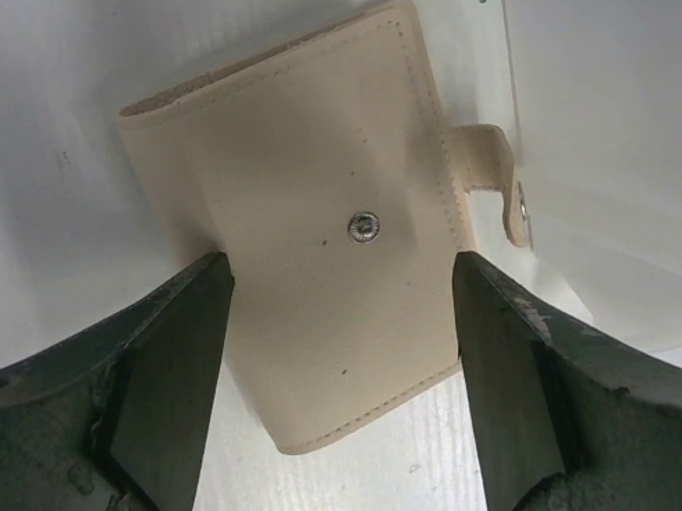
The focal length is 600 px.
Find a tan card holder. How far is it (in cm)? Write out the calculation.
Location: (304, 174)
Opposite edges: (234, 273), (506, 142)
Span in the image = √((506 - 234)² + (273 - 142)²) = 302 px
True span ≈ 8.0 cm
Depth = focal length × true span / span in the image = 600 × 8.0 / 302 = 15.9 cm
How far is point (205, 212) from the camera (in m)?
0.14
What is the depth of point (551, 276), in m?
0.21
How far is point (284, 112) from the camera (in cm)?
14.0
